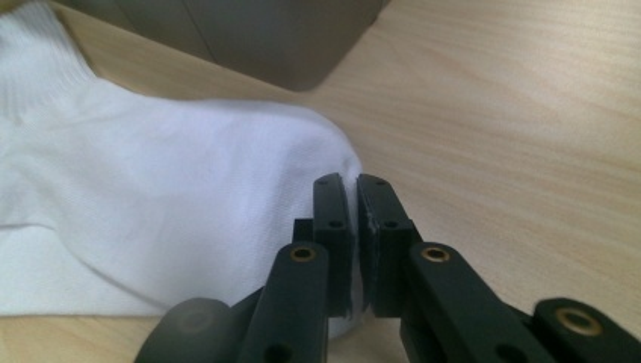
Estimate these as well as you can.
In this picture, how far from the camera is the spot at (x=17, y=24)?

It's 19.1 centimeters away.

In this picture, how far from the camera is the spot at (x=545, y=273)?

It's 10.5 centimeters away.

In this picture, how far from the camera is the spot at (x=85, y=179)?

It's 12.3 centimeters away.

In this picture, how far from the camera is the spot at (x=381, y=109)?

It's 14.5 centimeters away.

